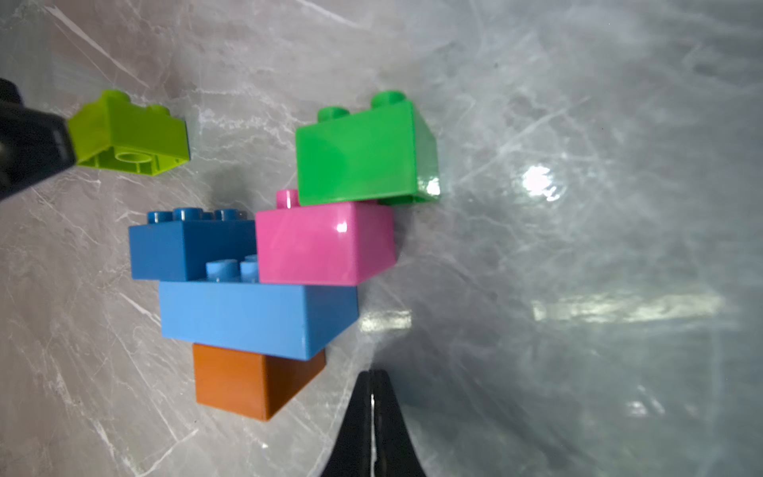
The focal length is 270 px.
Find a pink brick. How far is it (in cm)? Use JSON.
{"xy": [330, 244], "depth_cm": 6.9}
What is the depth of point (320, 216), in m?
0.069
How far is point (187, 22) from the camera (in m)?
0.131
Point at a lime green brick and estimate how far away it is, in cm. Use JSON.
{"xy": [128, 138], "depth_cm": 11.1}
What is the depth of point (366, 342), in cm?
10.0
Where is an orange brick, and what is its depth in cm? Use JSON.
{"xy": [247, 384], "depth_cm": 8.1}
